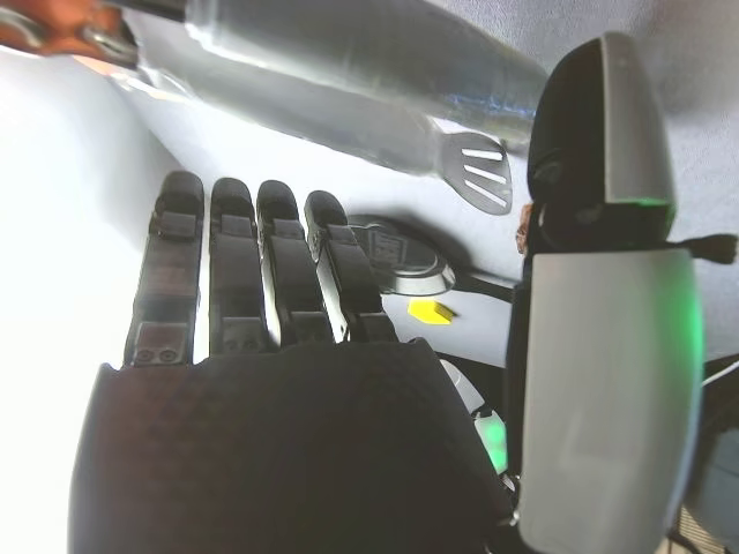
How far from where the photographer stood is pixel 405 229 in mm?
323

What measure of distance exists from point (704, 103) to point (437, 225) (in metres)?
0.184

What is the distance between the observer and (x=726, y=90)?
14.9 centimetres

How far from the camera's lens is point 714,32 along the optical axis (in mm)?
132

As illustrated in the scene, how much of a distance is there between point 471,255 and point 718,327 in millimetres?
253

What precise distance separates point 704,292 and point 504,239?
6.94 inches

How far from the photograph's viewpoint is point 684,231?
236 millimetres

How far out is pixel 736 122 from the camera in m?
0.160

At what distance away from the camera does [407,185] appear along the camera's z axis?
0.896 ft

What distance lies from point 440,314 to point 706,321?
0.931 feet

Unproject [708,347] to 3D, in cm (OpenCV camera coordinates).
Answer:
(36.6, 5.5, 38.0)

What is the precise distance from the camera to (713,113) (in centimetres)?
16.0

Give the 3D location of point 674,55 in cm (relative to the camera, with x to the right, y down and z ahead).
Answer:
(12.7, -10.1, 14.4)

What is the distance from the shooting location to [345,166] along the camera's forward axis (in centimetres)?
27.7

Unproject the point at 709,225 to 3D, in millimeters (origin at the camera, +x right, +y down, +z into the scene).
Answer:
(216, -46, 223)

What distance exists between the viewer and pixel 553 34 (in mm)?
150
